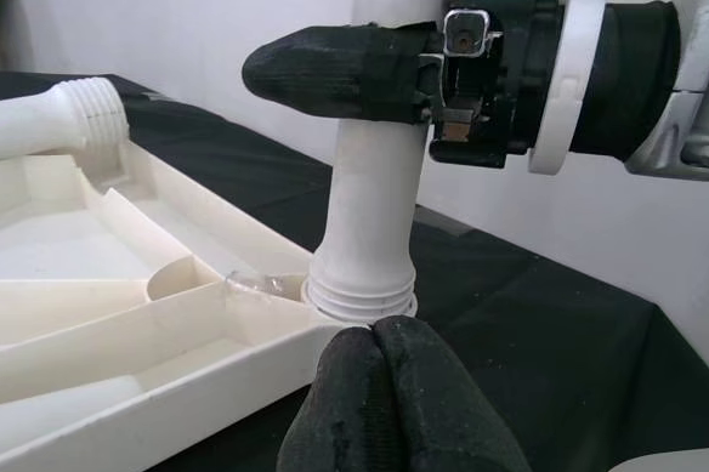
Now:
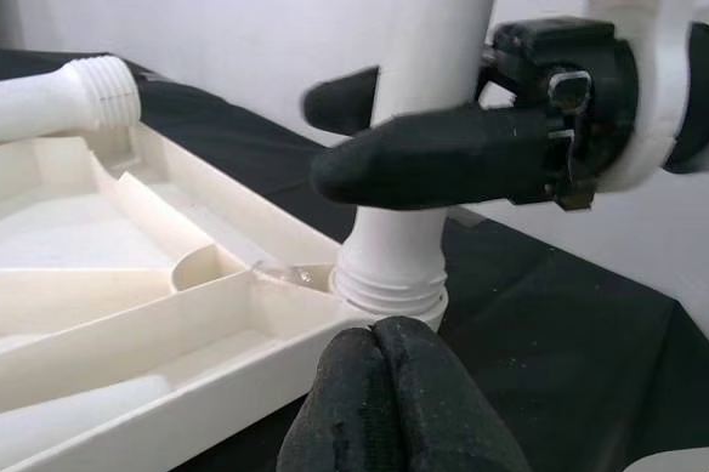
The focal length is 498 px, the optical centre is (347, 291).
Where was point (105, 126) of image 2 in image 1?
[92, 144]
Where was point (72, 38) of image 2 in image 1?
[78, 61]
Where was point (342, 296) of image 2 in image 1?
[313, 305]
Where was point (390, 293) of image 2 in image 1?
[359, 300]
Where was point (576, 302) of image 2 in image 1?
[556, 309]
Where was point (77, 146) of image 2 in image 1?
[65, 163]
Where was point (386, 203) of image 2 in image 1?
moved
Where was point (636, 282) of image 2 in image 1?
[620, 288]
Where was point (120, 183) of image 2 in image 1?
[105, 199]
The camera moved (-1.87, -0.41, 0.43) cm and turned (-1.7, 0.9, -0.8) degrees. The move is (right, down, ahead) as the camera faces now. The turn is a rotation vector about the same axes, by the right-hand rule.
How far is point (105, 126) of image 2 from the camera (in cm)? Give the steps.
In image 1: (92, 144)
Lens distortion: small
Corrected for the turn = (92, 144) rotated by (1.7, -0.9, 0.8) degrees = (82, 123)
Parallax in x = 82 - 105 = -23 px
Pixels from centre = 82 - 347 = -265 px
Depth = (focal length · move right - pixels from centre · move ahead) / parallax = (498 · (-1.87) - (-265) · 0.43) / (-23) = (-931.26 - (-113.95)) / (-23) = -817.31 / (-23) = 35.5 cm
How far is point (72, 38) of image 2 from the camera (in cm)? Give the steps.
In image 1: (78, 61)
Lens distortion: small
Corrected for the turn = (78, 61) rotated by (1.7, -0.9, 0.8) degrees = (67, 37)
Parallax in x = 67 - 72 = -5 px, too small to triangulate
Depth ≈ 84.1 cm
